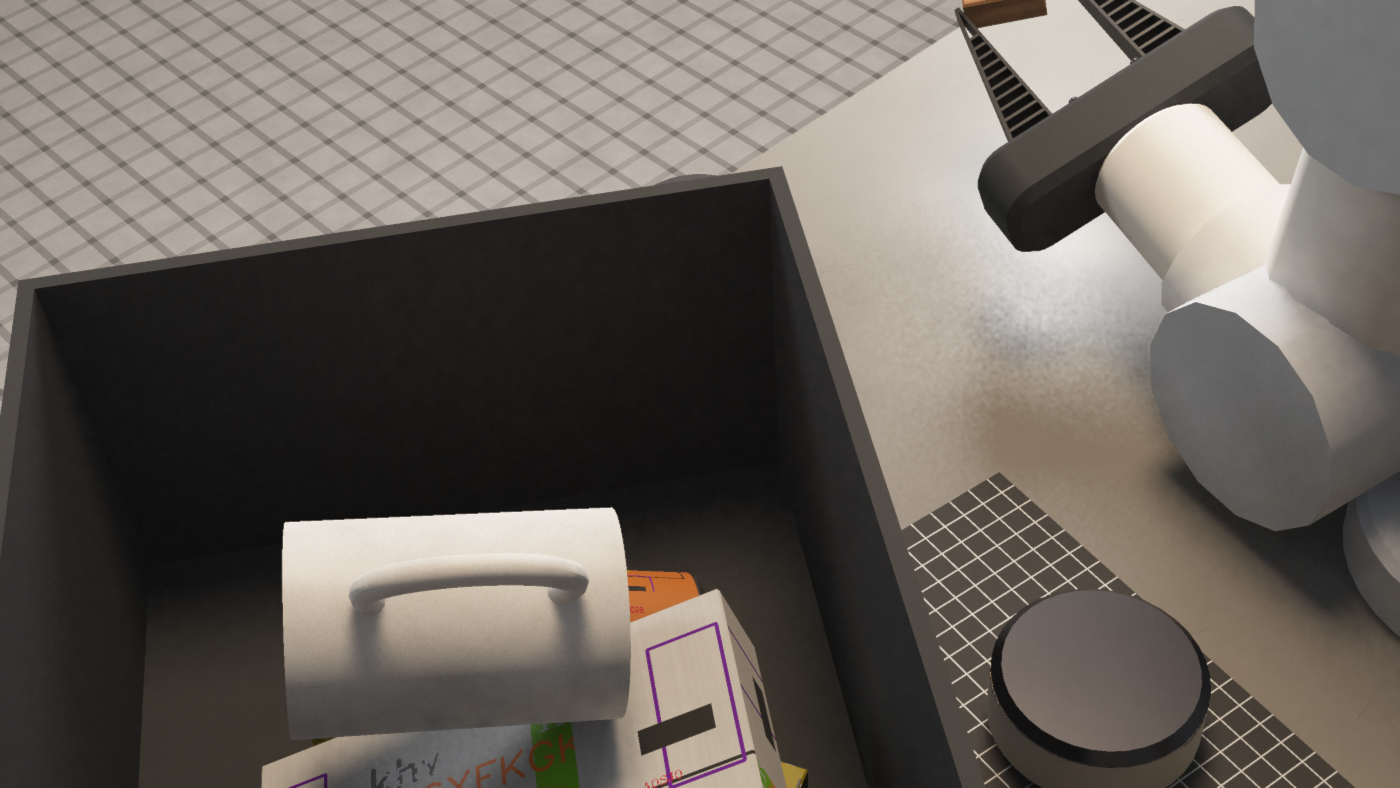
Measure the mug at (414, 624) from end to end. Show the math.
Actual span ≈ 11.2 cm
Edge pixels: (283, 631), (629, 615)
Span in the image = √((629 - 283)² + (631 - 615)²) = 346 px
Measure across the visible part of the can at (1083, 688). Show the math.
Actual span ≈ 8.5 cm
Edge pixels: (988, 688), (1210, 688)
Span in the image = 1210 - 988 = 222 px
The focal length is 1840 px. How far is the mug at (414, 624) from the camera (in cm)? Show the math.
Depth = focal length · actual span / span in the image = 1840 · 11.2 / 346 = 59.6 cm
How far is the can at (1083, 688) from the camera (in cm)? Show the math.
Depth = focal length · actual span / span in the image = 1840 · 8.5 / 222 = 70.5 cm
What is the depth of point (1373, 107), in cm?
66.4
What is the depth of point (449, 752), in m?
0.672
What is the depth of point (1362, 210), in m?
0.702
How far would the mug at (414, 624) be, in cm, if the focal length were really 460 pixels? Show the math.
Depth = focal length · actual span / span in the image = 460 · 11.2 / 346 = 14.9 cm
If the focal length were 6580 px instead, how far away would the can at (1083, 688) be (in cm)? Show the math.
Depth = focal length · actual span / span in the image = 6580 · 8.5 / 222 = 251.9 cm
